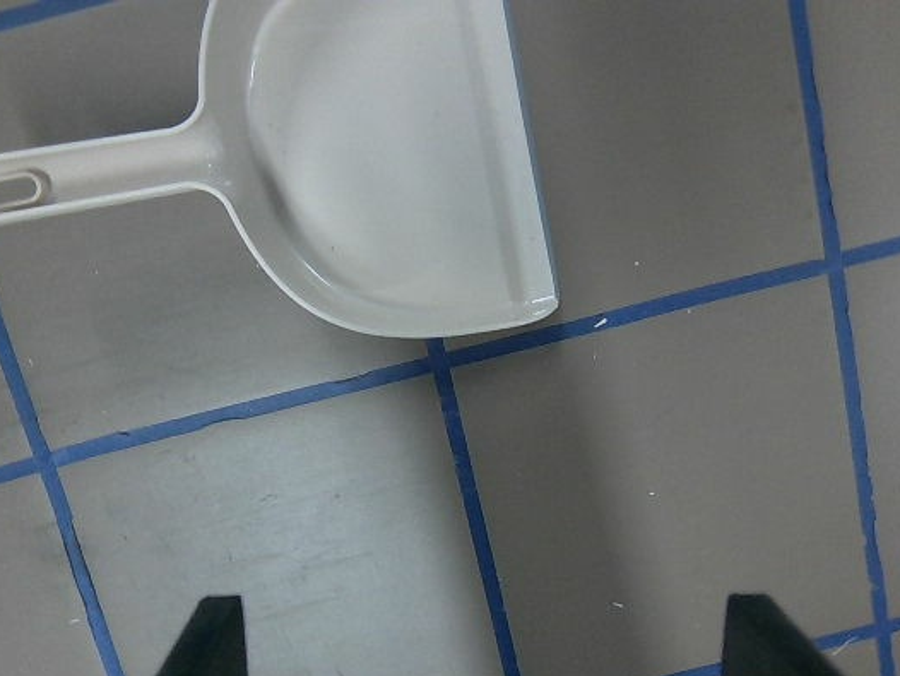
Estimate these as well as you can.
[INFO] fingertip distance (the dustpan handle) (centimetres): 31.1
